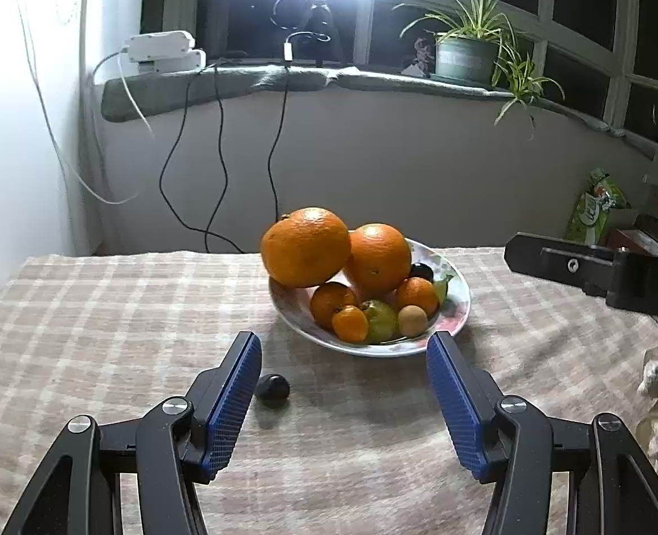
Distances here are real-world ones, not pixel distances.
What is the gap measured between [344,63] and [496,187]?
43.8 centimetres

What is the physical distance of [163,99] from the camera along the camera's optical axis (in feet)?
1.643

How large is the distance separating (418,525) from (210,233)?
23.77 inches

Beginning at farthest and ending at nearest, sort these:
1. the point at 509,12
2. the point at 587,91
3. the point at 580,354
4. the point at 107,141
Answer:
the point at 587,91 > the point at 509,12 > the point at 107,141 > the point at 580,354

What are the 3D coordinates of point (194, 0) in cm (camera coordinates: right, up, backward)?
(-52.8, 99.4, -94.7)

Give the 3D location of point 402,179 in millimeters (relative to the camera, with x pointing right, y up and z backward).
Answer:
(146, 176, -667)

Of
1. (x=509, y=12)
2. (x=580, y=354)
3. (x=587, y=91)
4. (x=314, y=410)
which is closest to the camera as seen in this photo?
(x=314, y=410)

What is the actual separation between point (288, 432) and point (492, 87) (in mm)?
731

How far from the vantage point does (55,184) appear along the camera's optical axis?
17.00 inches

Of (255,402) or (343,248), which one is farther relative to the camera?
(343,248)

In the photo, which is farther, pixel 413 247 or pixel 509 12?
pixel 509 12

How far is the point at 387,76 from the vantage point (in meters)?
0.560

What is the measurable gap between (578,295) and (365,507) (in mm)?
359

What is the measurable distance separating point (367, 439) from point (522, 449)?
16.8 cm

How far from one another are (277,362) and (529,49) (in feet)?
5.841

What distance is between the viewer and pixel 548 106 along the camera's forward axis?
0.621m

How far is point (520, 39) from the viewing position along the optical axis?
1189mm

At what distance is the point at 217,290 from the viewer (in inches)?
13.04

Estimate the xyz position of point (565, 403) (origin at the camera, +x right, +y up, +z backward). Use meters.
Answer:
(0.193, -0.116, -0.222)

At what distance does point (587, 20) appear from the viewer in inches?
43.12

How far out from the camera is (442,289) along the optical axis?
281 mm

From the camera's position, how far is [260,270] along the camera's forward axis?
365mm

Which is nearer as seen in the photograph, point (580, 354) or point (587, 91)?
point (580, 354)
